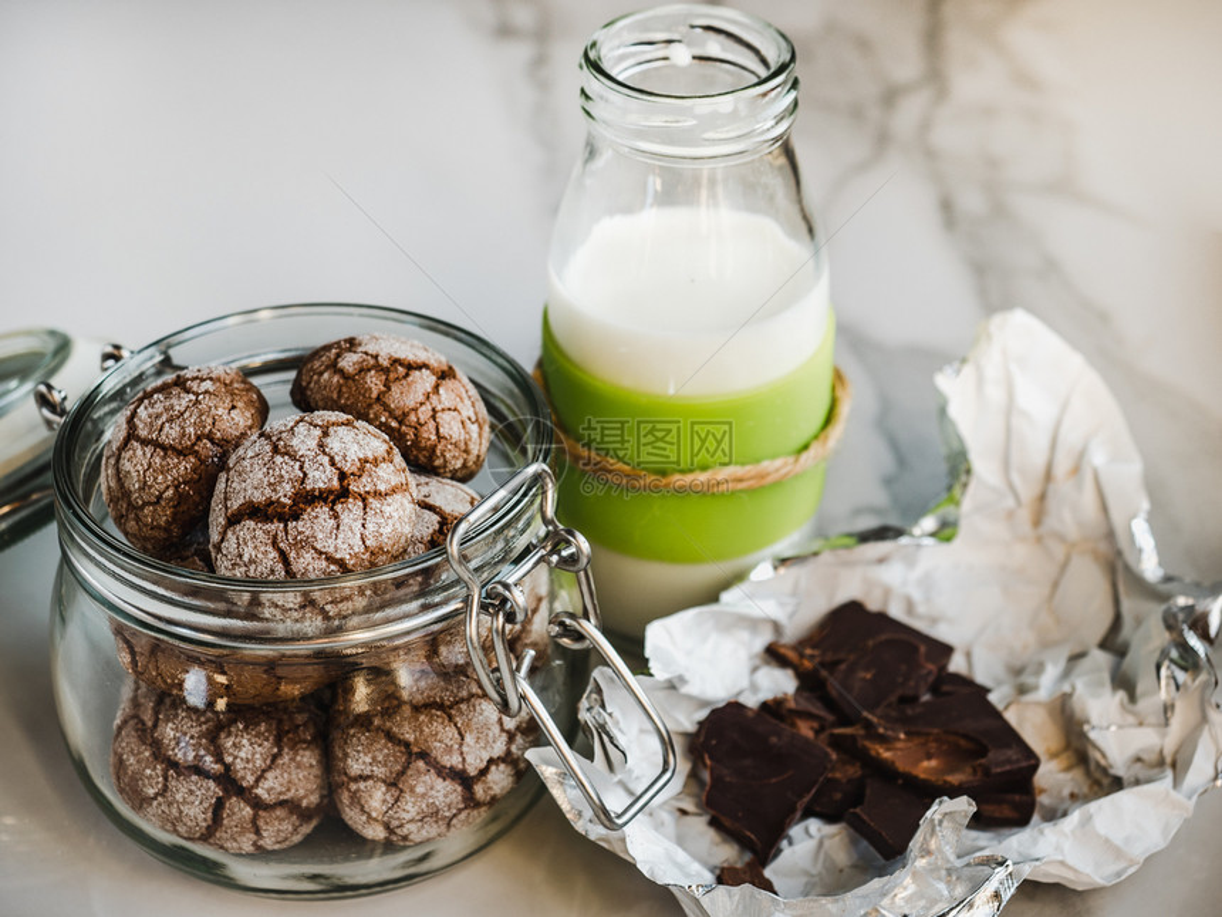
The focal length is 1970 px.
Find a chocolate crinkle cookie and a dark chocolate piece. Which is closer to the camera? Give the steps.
Chocolate crinkle cookie: pixel (222, 769), depth ~ 38.2 cm
Dark chocolate piece: pixel (945, 744), depth ~ 43.1 cm
Compare the depths: 38.2 < 43.1
Closer to the camera: chocolate crinkle cookie
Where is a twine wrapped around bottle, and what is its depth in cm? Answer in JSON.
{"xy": [719, 472], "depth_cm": 45.0}
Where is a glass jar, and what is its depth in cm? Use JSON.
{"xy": [328, 684], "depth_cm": 38.7}
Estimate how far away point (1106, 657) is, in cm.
46.0
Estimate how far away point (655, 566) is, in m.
0.47
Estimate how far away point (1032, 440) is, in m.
0.49
